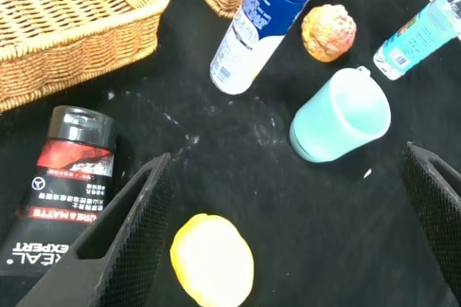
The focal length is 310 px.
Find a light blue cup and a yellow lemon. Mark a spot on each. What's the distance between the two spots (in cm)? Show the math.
Light blue cup: pixel (343, 118), depth ~ 29.5 cm
Yellow lemon: pixel (210, 254), depth ~ 23.6 cm
Difference in the image plane ~ 16.4 cm
Depth difference = 29.5 - 23.6 = 5.9 cm
Total distance = sqrt(difference in the image plane**2 + depth difference**2) = sqrt(16.4**2 + 5.9**2) = 17.4 cm
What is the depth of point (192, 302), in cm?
26.4
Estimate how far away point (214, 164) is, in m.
0.318
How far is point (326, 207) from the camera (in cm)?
36.3
